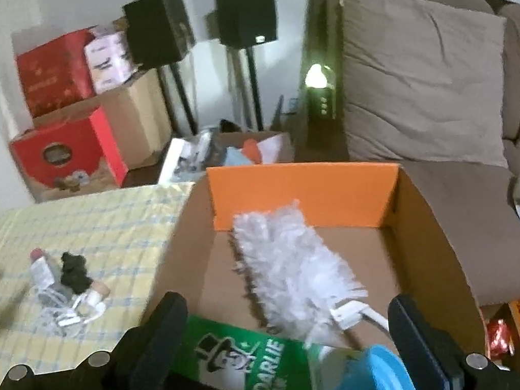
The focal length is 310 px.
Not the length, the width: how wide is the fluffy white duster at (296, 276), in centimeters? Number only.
7.9
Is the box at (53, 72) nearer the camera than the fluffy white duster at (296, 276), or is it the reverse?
fluffy white duster
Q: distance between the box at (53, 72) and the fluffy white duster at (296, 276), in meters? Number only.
0.878
